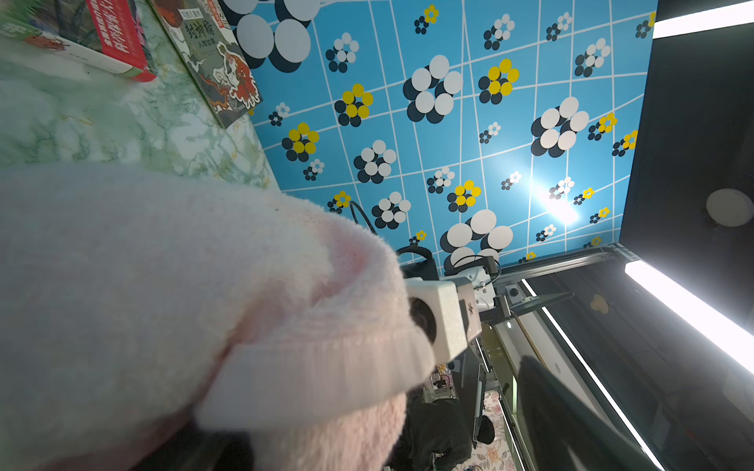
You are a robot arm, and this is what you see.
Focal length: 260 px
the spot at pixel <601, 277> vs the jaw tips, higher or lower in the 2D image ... higher
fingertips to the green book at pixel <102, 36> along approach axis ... 10.3 inches
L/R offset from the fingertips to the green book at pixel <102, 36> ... 11.7 inches to the left
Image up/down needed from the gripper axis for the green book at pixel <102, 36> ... up
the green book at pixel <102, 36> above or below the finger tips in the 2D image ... above
